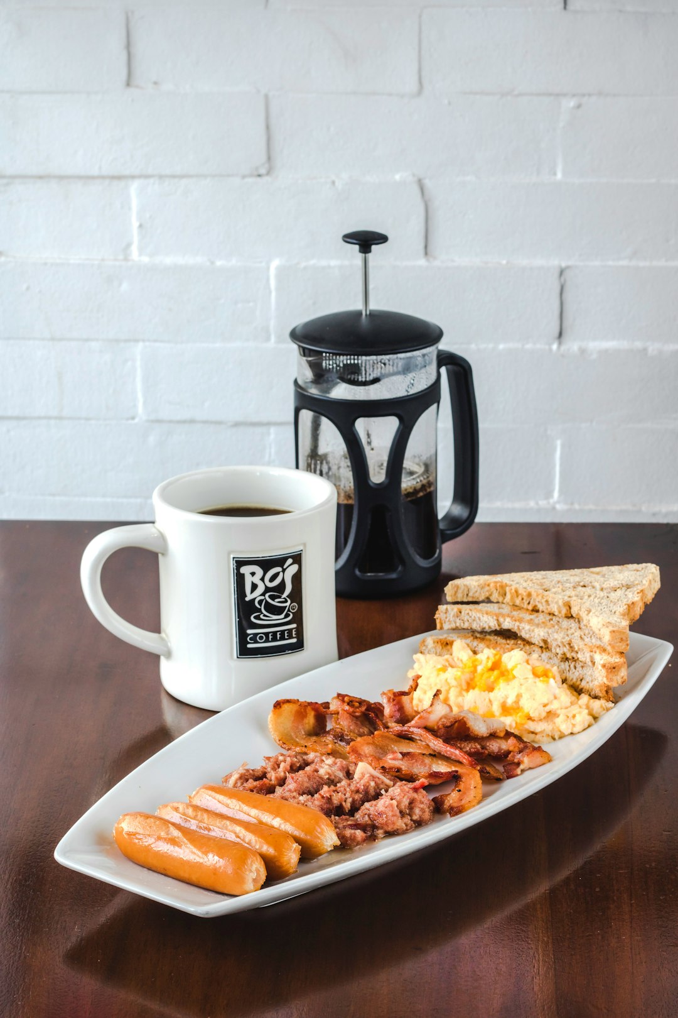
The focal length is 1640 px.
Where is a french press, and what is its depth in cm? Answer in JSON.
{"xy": [384, 438], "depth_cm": 93.0}
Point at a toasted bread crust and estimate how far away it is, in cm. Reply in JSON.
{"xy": [571, 596], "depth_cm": 83.2}
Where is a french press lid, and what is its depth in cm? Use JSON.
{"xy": [367, 320], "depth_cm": 89.6}
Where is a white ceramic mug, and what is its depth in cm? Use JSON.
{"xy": [231, 582], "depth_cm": 77.1}
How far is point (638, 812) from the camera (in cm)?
72.0
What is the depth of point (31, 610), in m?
0.908
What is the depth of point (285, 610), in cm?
78.4
